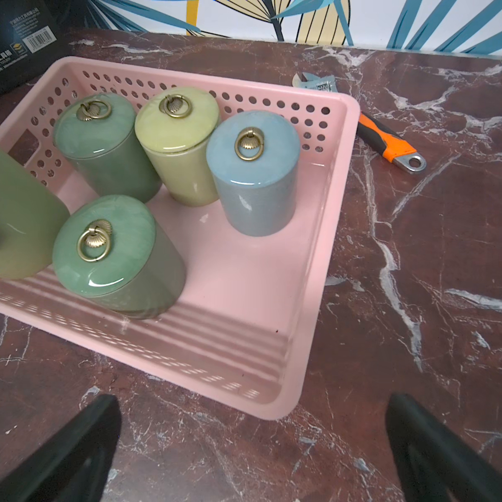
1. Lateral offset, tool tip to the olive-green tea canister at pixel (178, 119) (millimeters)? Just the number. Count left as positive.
65
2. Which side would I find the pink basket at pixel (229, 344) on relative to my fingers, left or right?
left
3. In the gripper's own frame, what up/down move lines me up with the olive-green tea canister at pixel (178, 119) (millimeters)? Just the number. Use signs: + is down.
-71
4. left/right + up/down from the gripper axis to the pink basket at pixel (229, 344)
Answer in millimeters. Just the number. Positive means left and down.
22, 101
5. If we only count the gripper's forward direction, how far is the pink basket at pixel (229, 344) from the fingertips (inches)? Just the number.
5.2
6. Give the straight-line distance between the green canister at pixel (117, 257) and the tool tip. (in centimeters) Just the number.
15.0
